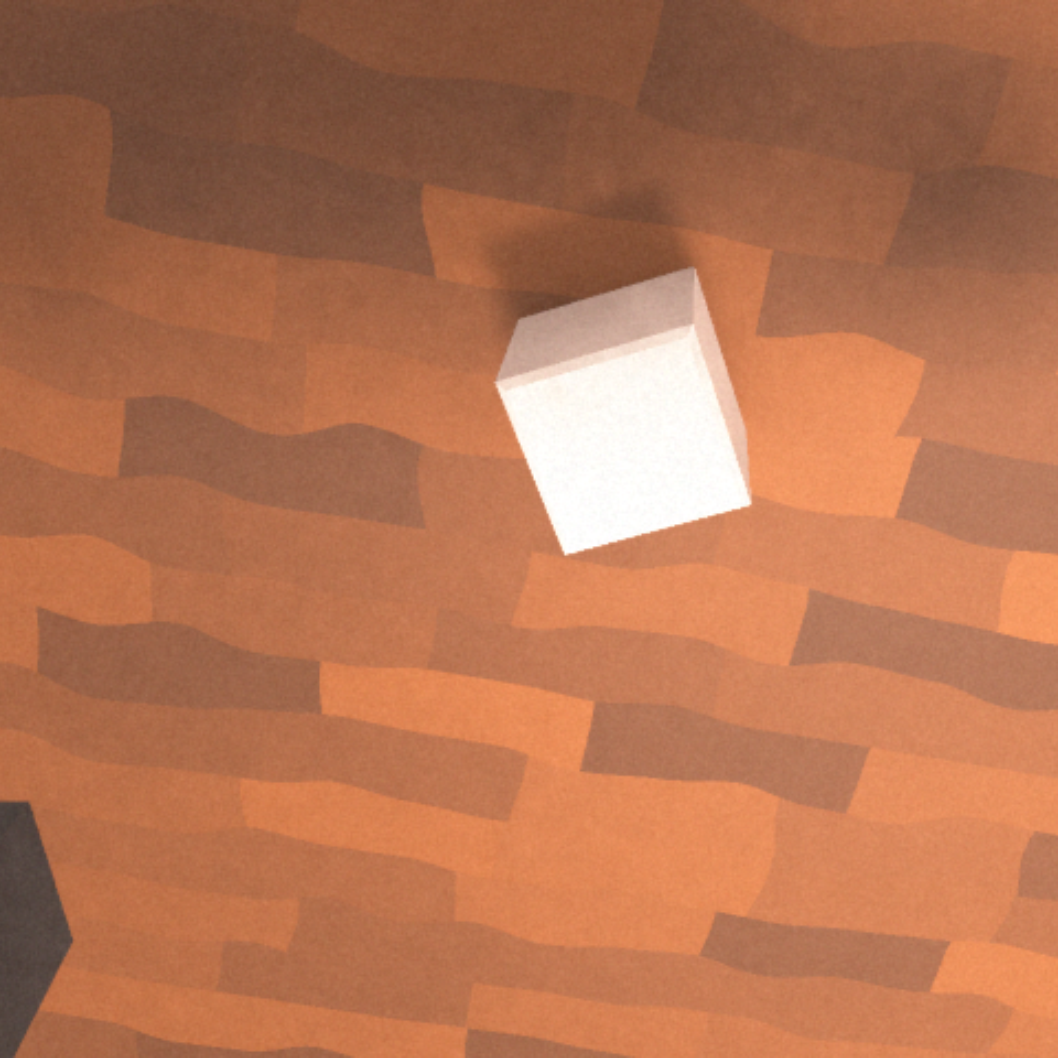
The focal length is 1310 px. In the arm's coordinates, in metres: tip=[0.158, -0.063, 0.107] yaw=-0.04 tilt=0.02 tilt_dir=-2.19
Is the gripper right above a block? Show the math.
Block: pixel (627, 413)
Where the gripper would land: (625, 538)
Error right in the image: about 0.001 m
Error up in the image: about 0.017 m
Image right, in the arm's axes = (cos(yaw), sin(yaw)) = (cos(-0.04), sin(-0.04)) = (0.999, -0.040)
Image up, in the arm's axes = (-sin(yaw), cos(yaw)) = (0.040, 0.999)
Move = error right * image right + error up * image up = 0.001 * (0.999, -0.040) + 0.017 * (0.040, 0.999) = (0.002, 0.017) m
Target = tip + move = (0.158, -0.063) + (0.002, 0.017) = (0.160, -0.046) m
Distance to move = sqrt(0.002^2 + 0.017^2) = 0.017 m
Lined up (within 0.02 m)? 0.017 < 0.02, so yes
